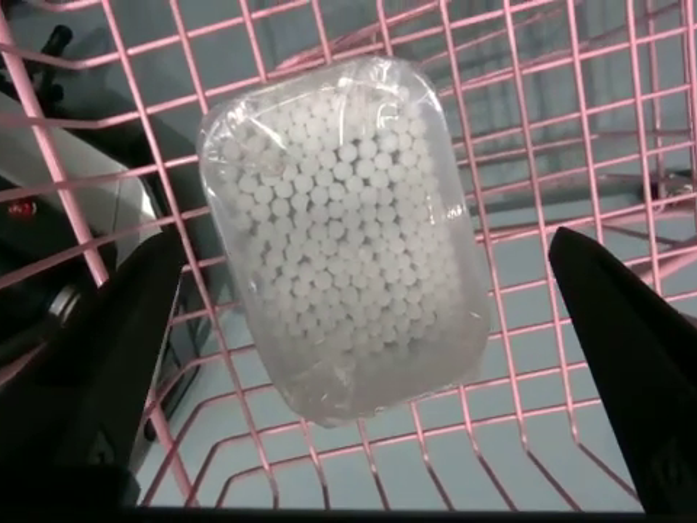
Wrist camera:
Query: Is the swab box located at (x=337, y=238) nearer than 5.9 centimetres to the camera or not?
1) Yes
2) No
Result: 2)
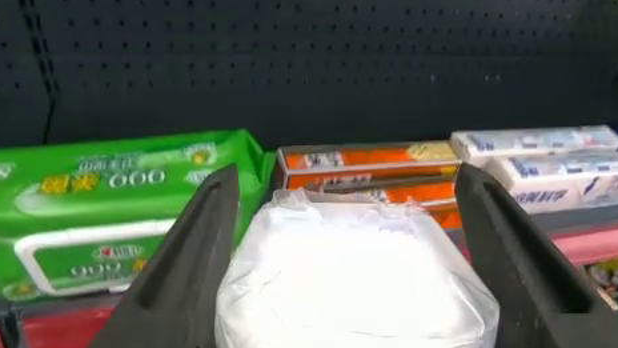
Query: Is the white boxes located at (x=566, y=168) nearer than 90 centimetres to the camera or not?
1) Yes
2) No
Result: 1)
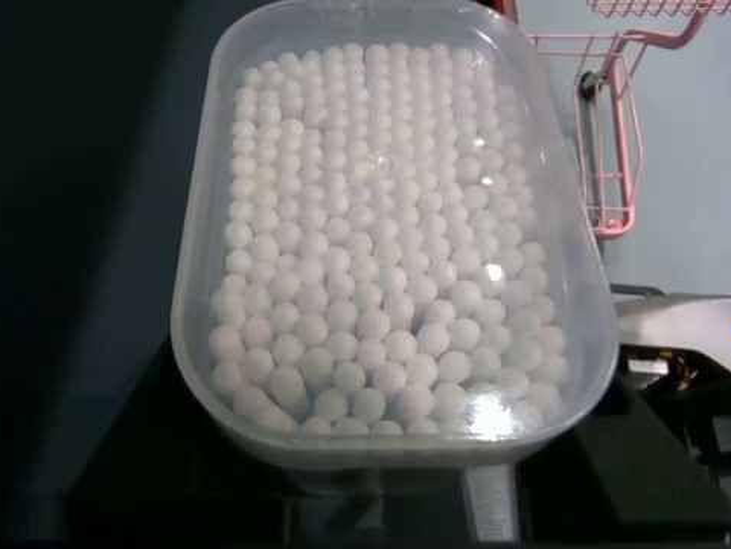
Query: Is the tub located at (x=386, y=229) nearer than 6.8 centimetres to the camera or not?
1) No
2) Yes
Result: 1)
